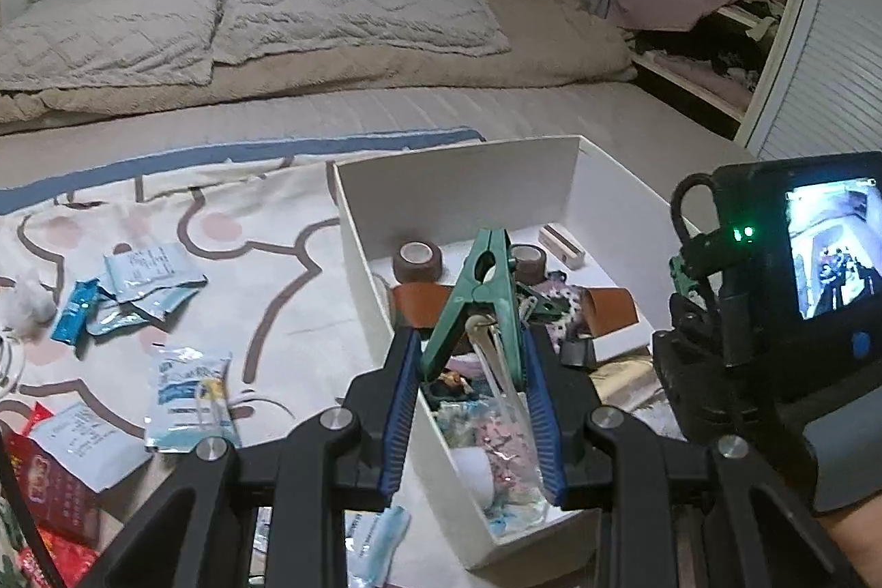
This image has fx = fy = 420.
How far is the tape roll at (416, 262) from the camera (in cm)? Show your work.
Physical size ~ 4.6 cm
Opposite edges: (392, 261), (441, 261)
Size in the image = 441 - 392 = 49 px
Distance from the camera = focal length * physical size / size in the image = 420 * 4.6 / 49 = 39.4 cm
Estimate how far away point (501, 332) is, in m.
0.117
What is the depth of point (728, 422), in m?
0.116
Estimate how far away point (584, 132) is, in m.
0.824
